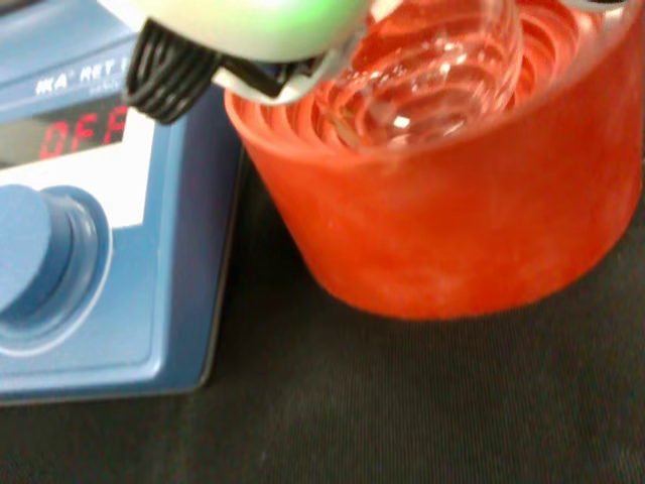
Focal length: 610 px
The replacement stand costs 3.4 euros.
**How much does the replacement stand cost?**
3.4 euros

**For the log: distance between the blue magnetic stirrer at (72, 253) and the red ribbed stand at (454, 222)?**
Roughly 8.4 centimetres in a straight line.

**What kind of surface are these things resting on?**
They are resting on a dark, nearly black surface.

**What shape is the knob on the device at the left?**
The knob is round.

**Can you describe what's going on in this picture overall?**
A blue device with a knob and a lit red display sits on the left, next to a red ring-shaped stand with a ribbed inside that holds a clear, rounded glass vessel. Part of a white gripper with a black ribbed piece reaches in from the top, and the picture is a bit blurry.

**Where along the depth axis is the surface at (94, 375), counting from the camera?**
Its depth is about 13.5 centimetres.

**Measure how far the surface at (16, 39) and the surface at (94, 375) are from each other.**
Somewhere around 11.5 centimetres.

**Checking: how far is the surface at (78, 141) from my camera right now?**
Somewhere near 16.1 centimetres.

